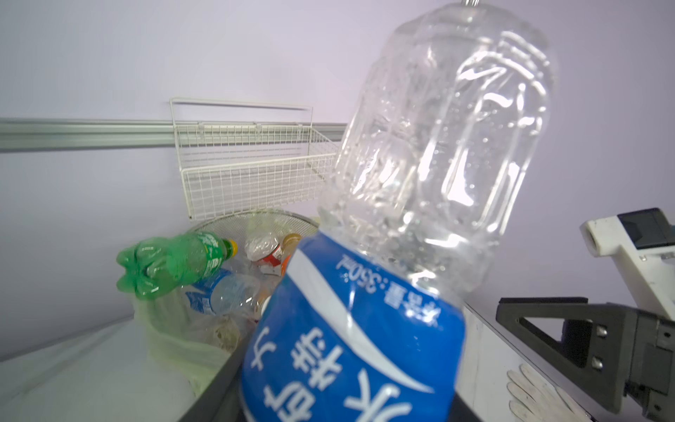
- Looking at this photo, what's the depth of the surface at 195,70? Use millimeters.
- Somewhere near 395 mm.
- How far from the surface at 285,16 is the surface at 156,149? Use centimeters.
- Just about 32.0 cm.
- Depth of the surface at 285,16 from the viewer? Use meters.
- Somewhere near 0.424 m.
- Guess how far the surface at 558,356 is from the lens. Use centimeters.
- 18.3 cm.
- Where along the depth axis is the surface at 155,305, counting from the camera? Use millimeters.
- Maybe 259 mm.
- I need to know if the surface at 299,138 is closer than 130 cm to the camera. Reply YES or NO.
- YES.
